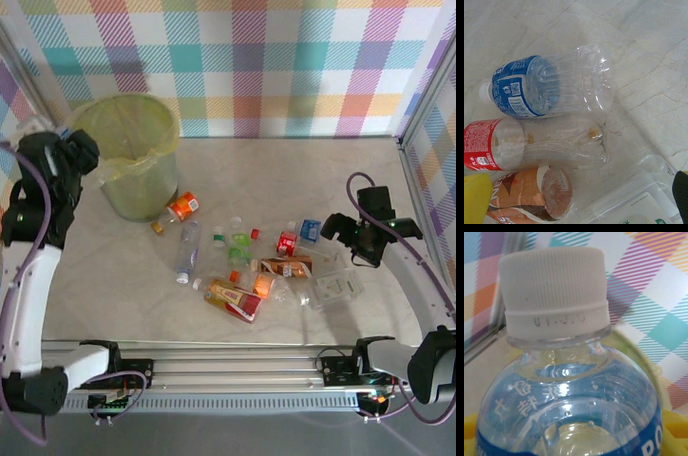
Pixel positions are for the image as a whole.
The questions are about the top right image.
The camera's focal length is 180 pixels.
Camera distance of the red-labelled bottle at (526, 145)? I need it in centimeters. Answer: Approx. 20.1 centimeters.
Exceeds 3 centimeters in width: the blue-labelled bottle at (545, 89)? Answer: Yes.
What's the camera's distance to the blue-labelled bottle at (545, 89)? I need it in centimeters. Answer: Approx. 16.6 centimeters.
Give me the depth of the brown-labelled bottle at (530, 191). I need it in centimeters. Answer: Approx. 18.2 centimeters.
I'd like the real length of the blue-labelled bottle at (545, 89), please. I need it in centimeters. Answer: Approx. 13.2 centimeters.
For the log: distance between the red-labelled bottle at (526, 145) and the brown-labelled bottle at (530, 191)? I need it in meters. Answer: Approx. 0.048 meters.
